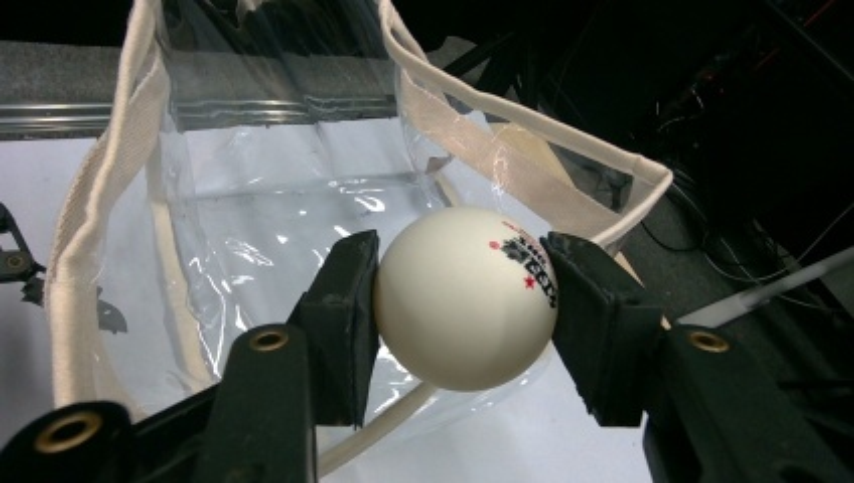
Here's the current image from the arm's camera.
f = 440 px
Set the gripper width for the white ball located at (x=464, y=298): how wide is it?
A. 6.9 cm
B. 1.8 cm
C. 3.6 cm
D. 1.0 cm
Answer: C.
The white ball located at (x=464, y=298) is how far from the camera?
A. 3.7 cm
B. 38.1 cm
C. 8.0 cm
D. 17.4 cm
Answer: C.
